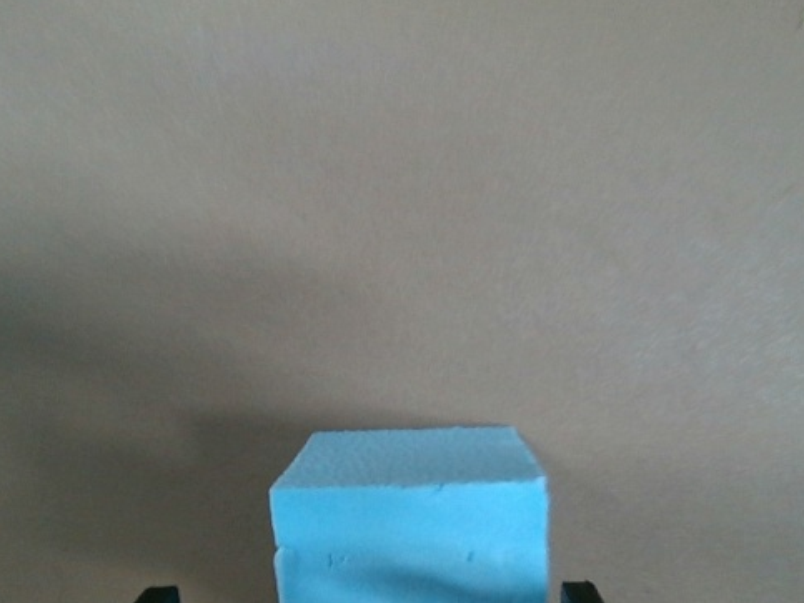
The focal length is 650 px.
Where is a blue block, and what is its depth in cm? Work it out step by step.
Pixel: (413, 530)
Edges: (280, 595), (546, 589)
Span in pixels = sqrt((546 - 280)**2 + (595 - 589)**2) = 266 px
Actual span ~ 5.2 cm
Depth = focal length * actual span / span in pixels = 650 * 5.2 / 266 = 12.7 cm
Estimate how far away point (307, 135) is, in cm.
17.5
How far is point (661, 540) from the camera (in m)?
0.19
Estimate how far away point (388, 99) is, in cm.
17.4
